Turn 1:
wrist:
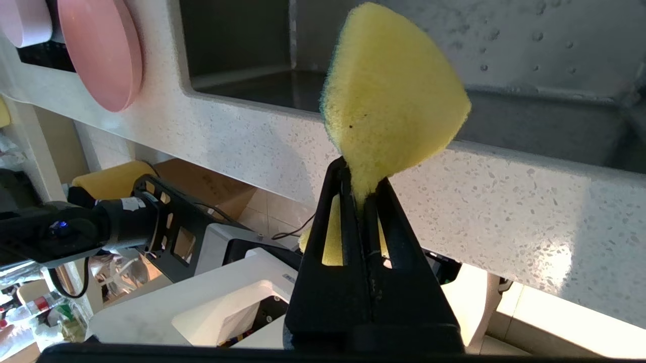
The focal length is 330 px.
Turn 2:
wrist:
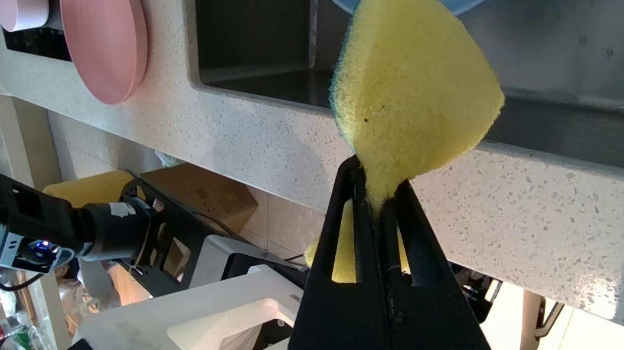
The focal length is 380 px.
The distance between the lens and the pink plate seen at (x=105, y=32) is 54.6 centimeters.
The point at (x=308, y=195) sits 39.1 centimeters from the camera.
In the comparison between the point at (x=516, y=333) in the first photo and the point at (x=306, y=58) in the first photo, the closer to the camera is the point at (x=306, y=58) in the first photo.
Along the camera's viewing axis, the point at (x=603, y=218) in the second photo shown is 23.1 centimeters out.
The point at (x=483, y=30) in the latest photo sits 43.8 centimeters from the camera.
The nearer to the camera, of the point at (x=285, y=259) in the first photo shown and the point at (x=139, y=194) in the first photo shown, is the point at (x=285, y=259) in the first photo shown.
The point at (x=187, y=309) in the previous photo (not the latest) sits 32.1 centimeters from the camera.
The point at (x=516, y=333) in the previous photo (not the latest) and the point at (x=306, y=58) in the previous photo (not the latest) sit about 123.5 centimeters from each other.
